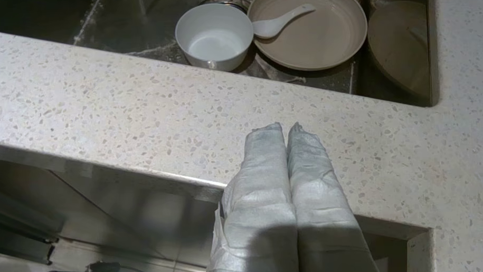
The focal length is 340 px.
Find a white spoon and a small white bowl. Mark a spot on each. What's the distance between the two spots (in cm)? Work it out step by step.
White spoon: pixel (268, 28), depth ≈ 58.0 cm
Small white bowl: pixel (215, 29), depth ≈ 57.3 cm
Gap in the image plane ≈ 9.2 cm
Depth gap = 58.0 − 57.3 = 0.7 cm
Straight-line distance = √(gap in the image plane² + depth gap²) = √(9.2² + 0.7²) = 9.2 cm
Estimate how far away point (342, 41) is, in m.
0.576
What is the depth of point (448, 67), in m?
0.289
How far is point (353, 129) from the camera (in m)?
0.261
